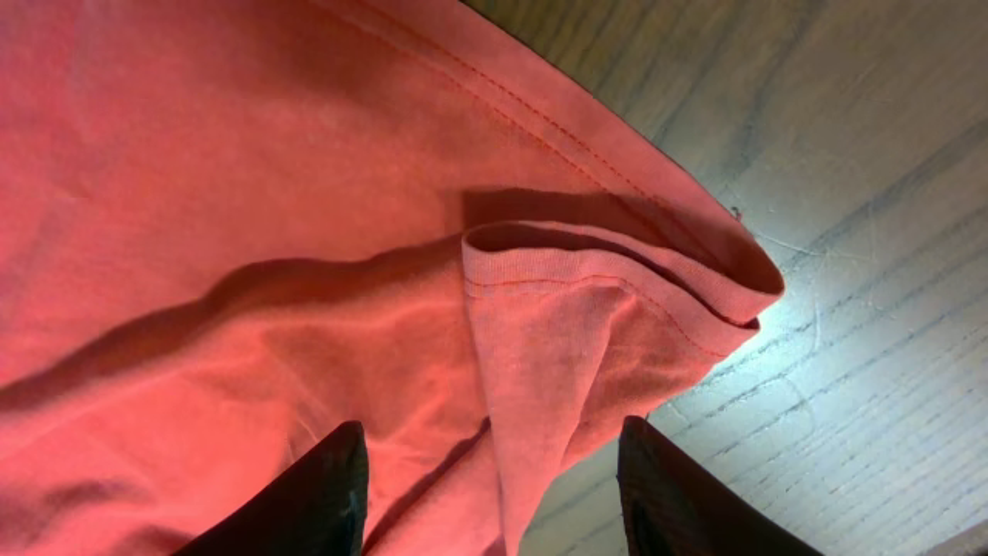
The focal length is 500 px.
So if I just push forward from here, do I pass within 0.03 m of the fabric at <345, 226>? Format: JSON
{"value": false}

